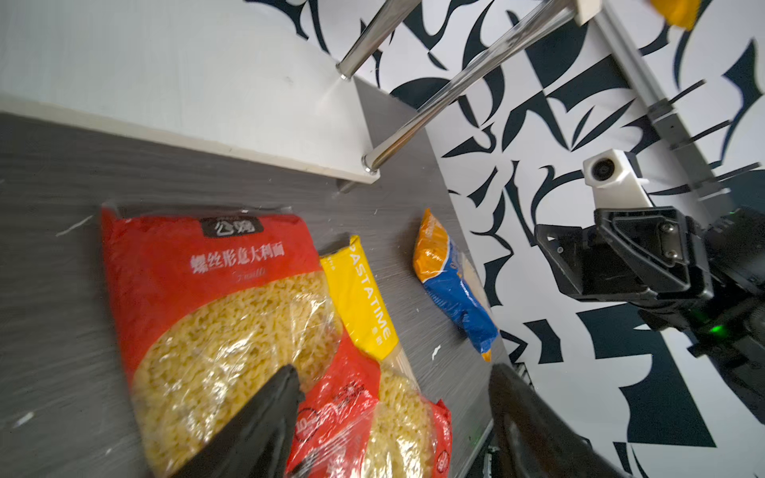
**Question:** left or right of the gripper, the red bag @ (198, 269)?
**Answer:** Left

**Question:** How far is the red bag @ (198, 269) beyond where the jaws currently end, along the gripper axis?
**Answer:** 4.3in

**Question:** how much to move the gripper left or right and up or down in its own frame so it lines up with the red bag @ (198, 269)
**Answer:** Left by 5.8in and down by 1.2in

